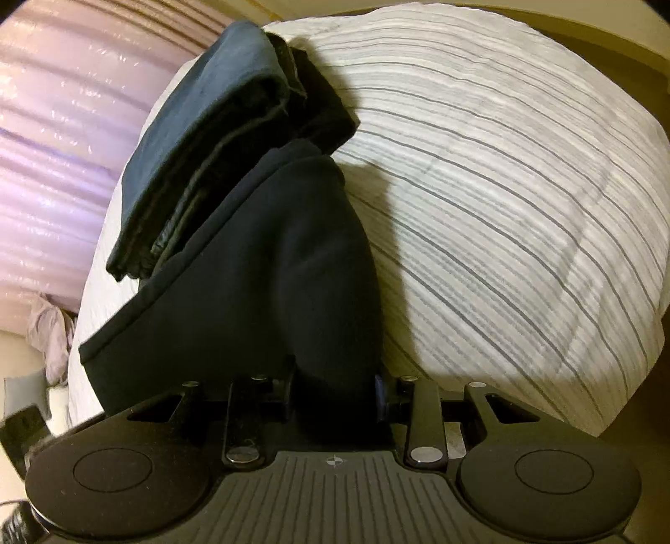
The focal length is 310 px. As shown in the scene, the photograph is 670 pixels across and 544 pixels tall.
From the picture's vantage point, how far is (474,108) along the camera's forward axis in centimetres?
16.4

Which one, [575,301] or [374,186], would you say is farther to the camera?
[374,186]

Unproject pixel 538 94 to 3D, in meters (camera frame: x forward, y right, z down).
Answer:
(0.139, 0.127, -0.125)

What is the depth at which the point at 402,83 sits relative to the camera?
0.201m

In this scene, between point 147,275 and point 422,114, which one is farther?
point 147,275

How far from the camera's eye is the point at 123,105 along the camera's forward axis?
1.238 metres

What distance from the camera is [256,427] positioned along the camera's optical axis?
7.0cm

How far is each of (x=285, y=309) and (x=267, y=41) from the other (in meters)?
0.277

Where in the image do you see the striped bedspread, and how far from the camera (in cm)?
[503,167], 14.9 cm

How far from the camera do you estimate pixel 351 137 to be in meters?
0.223

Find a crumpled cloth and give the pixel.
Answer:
(50, 330)

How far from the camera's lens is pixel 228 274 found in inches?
6.07

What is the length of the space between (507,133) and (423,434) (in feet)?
0.567

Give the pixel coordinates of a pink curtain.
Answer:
(50, 125)

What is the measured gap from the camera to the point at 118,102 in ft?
3.949

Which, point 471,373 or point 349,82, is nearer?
point 471,373

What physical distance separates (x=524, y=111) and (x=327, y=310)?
0.557ft

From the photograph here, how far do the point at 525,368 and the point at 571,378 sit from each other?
0.025 meters

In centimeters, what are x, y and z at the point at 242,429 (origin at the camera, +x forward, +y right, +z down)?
(6.8, -2.4, 3.4)

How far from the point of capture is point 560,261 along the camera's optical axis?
125mm
